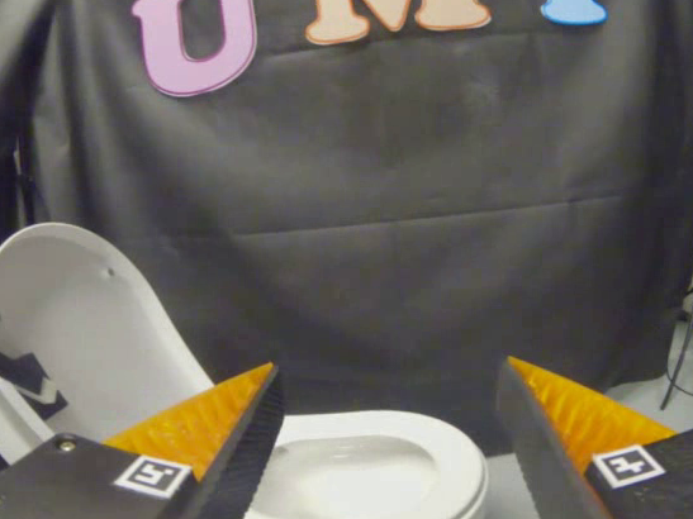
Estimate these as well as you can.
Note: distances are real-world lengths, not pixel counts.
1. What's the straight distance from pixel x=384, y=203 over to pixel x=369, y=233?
The estimated distance from pixel x=369, y=233 to pixel x=384, y=203 is 7.2 cm.
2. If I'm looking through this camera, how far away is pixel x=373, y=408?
In camera coordinates, pixel x=373, y=408 has a depth of 86.0 cm.
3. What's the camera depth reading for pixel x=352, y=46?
In camera coordinates, pixel x=352, y=46 has a depth of 70.3 cm.
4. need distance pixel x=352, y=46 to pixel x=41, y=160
A string stretched from pixel x=352, y=46 to pixel x=41, y=160 would measure 71.8 cm.
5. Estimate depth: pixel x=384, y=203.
The distance from the camera to pixel x=384, y=203 is 77.1 cm.
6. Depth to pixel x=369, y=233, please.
Along the camera's viewing axis, pixel x=369, y=233 is 78.2 cm out.
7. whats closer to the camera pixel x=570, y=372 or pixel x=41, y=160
Looking at pixel x=570, y=372 and pixel x=41, y=160, the camera sits closer to pixel x=41, y=160.
